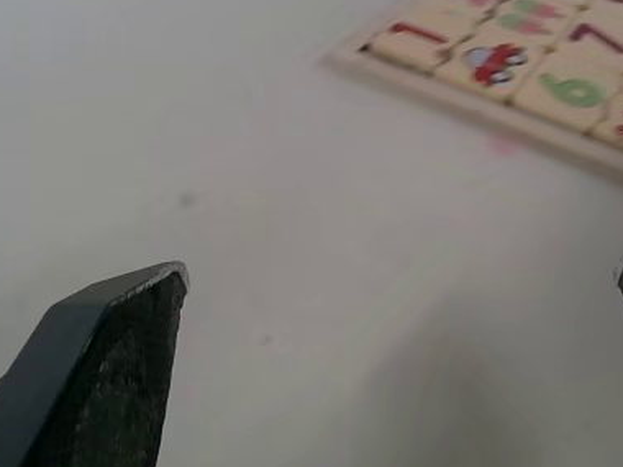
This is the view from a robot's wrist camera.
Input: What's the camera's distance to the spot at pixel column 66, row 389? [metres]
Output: ~0.063 metres
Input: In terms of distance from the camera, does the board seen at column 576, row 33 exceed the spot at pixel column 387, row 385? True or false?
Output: true
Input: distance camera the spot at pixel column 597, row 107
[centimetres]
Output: ~19.9 centimetres
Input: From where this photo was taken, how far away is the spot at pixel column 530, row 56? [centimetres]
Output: ~21.8 centimetres
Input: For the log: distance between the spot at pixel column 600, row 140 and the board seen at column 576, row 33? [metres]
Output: ~0.058 metres
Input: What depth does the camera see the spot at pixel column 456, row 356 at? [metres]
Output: ~0.145 metres
